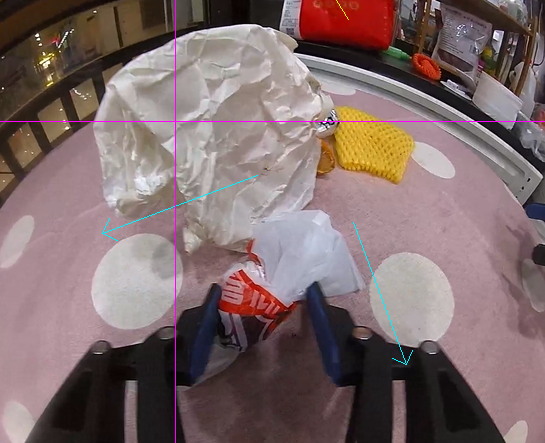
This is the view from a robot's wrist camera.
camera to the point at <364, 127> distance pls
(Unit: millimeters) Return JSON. {"value_mm": 216}
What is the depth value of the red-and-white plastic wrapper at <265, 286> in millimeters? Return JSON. {"value_mm": 106}
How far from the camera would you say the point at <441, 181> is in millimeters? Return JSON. {"value_mm": 207}
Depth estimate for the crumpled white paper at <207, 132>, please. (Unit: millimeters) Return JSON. {"value_mm": 82}
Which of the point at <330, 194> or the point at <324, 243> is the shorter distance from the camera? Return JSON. {"value": "point at <324, 243>"}
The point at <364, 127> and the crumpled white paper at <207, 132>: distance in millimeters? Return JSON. {"value_mm": 189}
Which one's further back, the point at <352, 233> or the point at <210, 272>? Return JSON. {"value": "point at <352, 233>"}
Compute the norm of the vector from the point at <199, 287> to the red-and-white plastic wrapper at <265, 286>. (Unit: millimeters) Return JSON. {"value_mm": 49}
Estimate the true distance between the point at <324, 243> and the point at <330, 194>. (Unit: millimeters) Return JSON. {"value_mm": 73}
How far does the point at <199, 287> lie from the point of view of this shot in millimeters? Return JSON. {"value_mm": 132}
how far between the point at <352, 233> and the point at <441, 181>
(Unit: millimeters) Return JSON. {"value_mm": 145}
